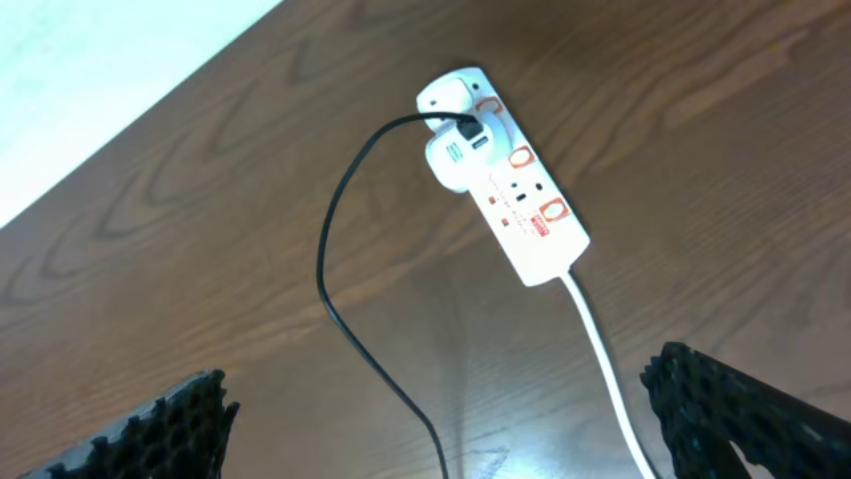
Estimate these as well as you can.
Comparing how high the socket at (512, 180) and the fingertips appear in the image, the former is higher.
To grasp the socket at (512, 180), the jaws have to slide right.
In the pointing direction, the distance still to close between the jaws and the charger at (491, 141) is 11 inches.
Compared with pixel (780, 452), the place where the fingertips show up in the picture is higher.
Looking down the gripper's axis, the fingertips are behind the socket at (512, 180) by 11 inches.
